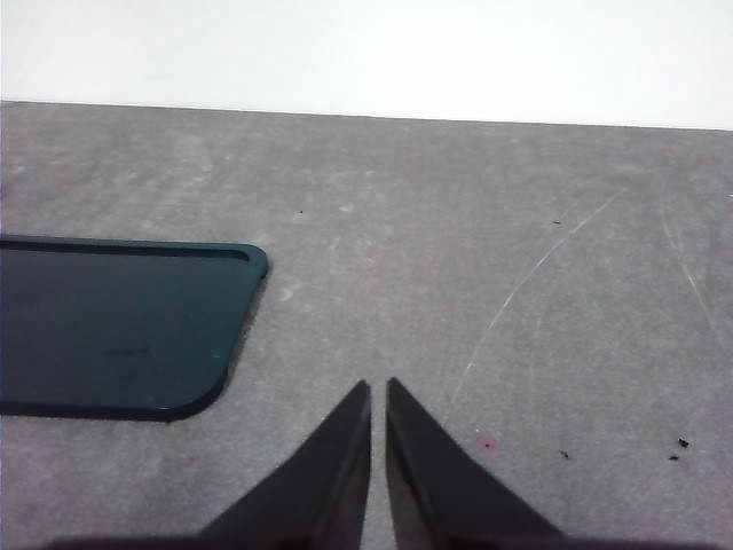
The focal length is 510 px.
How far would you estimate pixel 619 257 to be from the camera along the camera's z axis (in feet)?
1.35

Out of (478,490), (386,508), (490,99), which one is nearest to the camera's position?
(478,490)

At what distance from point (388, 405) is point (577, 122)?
0.68 metres

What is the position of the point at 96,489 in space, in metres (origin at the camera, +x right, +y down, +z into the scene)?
(-0.122, 0.094, 0.226)

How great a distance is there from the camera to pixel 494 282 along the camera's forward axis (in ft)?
1.23

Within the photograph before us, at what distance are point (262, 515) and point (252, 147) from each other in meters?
0.56

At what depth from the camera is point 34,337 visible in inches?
11.84

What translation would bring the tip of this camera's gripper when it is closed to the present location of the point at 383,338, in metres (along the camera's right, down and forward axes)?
(0.004, 0.011, 0.195)

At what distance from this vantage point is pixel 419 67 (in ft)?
2.15

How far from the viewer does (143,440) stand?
9.79 inches

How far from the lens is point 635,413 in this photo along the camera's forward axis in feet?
0.90

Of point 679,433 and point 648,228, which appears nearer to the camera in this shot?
point 679,433

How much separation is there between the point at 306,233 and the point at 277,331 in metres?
0.13

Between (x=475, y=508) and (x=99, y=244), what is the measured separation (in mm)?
383

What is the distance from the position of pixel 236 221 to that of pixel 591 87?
1.615ft

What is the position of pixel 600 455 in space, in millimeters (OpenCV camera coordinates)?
(109, 88, 252)

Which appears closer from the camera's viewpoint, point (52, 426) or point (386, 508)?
point (386, 508)

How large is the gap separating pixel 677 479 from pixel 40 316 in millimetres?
360

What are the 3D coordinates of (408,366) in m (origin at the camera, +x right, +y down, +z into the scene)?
(0.019, 0.054, 0.298)

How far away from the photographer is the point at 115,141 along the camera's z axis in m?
0.58

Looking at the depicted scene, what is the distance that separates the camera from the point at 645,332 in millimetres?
332

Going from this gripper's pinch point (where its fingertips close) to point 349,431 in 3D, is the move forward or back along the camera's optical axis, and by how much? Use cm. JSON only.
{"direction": "back", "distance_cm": 2.8}

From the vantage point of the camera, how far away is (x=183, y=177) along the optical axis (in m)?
0.51

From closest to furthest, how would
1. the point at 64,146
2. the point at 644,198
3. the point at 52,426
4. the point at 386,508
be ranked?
the point at 386,508 < the point at 52,426 < the point at 644,198 < the point at 64,146

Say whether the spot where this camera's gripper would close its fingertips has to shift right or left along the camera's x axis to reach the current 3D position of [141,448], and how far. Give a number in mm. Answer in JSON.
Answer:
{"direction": "left", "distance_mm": 111}

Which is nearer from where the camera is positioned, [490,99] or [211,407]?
[211,407]

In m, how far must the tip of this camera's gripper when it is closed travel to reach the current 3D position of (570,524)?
0.15
